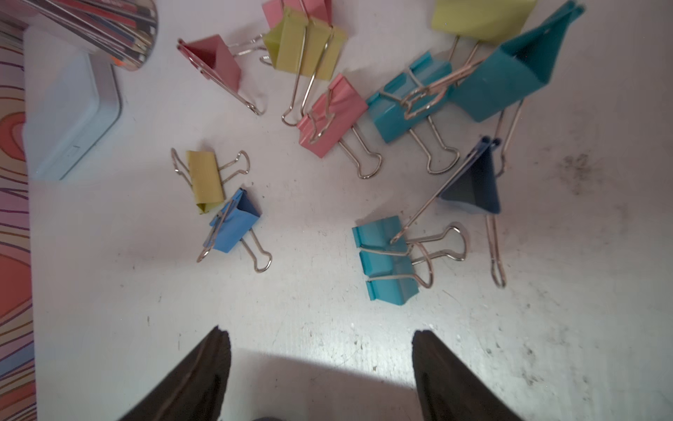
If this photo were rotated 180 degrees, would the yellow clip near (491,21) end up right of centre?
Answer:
no
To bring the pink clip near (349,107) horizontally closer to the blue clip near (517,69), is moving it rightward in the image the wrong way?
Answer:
no
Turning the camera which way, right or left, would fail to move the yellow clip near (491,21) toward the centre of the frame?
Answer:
left
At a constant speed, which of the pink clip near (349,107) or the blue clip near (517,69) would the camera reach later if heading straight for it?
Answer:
the pink clip
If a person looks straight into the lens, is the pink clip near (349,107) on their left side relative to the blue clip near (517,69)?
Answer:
no
